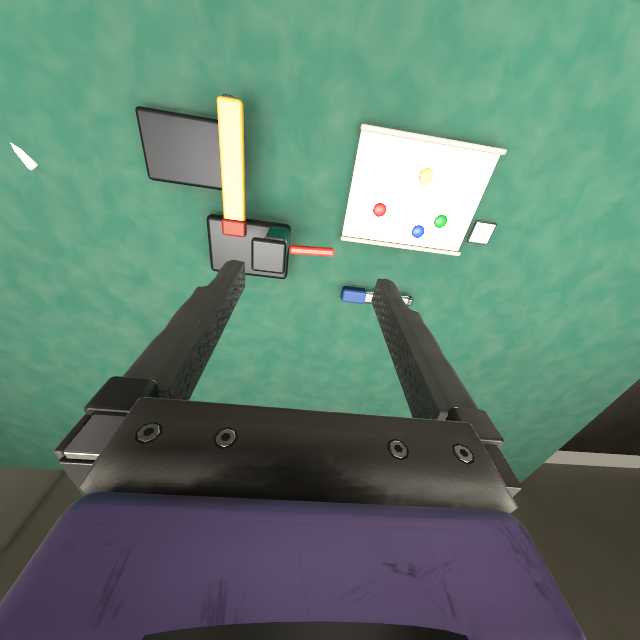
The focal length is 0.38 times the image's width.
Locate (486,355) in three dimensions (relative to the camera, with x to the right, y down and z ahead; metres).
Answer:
(0.408, 0.087, 0.649)

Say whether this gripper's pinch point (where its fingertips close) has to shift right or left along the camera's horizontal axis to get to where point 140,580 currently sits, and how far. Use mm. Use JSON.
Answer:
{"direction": "left", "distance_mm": 19}

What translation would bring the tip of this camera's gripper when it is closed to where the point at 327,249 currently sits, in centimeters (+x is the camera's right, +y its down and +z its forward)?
(1.5, -6.9, 18.3)

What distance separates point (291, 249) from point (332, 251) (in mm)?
54

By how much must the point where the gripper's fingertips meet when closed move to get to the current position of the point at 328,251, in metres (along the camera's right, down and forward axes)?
(0.017, -0.067, 0.183)

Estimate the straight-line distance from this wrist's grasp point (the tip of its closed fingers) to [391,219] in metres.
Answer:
0.350

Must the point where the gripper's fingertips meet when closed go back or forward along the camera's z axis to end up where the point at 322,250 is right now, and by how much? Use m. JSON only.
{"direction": "forward", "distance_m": 0.183}

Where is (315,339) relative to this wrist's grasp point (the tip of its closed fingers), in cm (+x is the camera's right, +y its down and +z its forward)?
(-0.5, 6.9, 44.3)

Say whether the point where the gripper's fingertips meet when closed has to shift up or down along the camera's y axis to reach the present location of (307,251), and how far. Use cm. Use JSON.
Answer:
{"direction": "up", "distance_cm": 6.7}

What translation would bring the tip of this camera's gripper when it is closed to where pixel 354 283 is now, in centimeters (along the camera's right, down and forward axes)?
(7.5, -5.0, 36.6)

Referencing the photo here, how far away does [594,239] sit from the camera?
493 mm

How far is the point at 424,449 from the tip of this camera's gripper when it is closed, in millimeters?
123

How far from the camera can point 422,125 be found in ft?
1.283

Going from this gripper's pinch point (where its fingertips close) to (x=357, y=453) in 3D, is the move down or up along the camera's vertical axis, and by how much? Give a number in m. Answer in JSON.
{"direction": "down", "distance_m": 0.052}

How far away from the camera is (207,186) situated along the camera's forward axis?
40.7 cm

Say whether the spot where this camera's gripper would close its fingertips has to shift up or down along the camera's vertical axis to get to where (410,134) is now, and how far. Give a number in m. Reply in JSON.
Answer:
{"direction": "up", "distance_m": 0.244}

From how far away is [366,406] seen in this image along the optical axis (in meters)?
0.747

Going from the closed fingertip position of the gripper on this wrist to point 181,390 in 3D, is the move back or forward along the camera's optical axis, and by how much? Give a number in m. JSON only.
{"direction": "back", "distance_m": 0.082}
